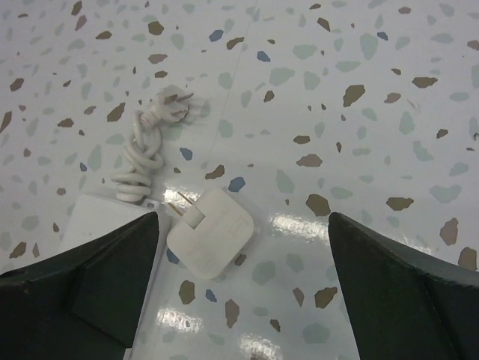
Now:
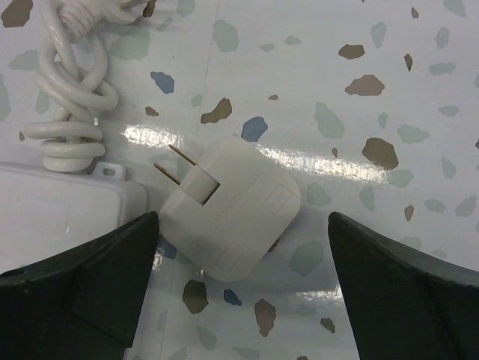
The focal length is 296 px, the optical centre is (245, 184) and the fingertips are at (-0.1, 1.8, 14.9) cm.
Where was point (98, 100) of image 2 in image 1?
[151, 163]
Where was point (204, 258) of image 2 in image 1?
[192, 263]
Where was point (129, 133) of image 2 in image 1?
[165, 183]
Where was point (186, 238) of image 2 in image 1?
[183, 250]
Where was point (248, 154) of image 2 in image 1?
[224, 198]
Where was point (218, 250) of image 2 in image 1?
[201, 258]
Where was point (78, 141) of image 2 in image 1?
[136, 184]
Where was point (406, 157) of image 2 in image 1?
[335, 208]
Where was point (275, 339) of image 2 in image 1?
[237, 331]
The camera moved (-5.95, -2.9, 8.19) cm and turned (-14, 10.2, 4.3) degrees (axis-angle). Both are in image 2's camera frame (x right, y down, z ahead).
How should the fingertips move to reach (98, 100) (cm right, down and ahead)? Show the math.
Same point in image 1: (151, 163)
Lens distortion: small, but the parallax is too slight for a reliable depth
Depth ~ 13.9 cm
Right of the camera = (x - centre x) * depth / focal length = (98 - 245) * 13.9 / 296 = -6.9 cm
Down from the camera = (y - centre y) * depth / focal length = (100 - 184) * 13.9 / 296 = -3.9 cm
From the fingertips = (right, down, depth) - fingertips = (-6.9, -3.9, 13.9) - (-0.1, 1.8, 14.9) = (-6.8, -5.7, -1.0) cm
Between the fingers? no
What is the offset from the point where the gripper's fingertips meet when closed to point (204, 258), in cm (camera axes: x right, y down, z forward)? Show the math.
Same point in image 1: (192, 263)
Lens distortion: small
With the camera's turn undone = (192, 263) rotated by (14, -10.2, -4.3) degrees = (142, 196)
Parallax in x = 142 - 204 = -62 px
Pixels from centre = 142 - 245 = -103 px
Depth = (focal length * move right - pixels from centre * move ahead) / parallax = (296 * (-5.95) - (-103) * 8.19) / (-62) = (-1761.2 - (-843.57)) / (-62) = -917.63 / (-62) = 14.8 cm
Right of the camera = (x - centre x) * depth / focal length = (204 - 245) * 14.8 / 296 = -2.1 cm
Down from the camera = (y - centre y) * depth / focal length = (258 - 184) * 14.8 / 296 = 3.7 cm
From the fingertips = (right, down, depth) - fingertips = (-2.1, 3.7, 14.8) - (-0.1, 1.8, 14.9) = (-2.0, 1.9, -0.1) cm
Between the fingers? maybe
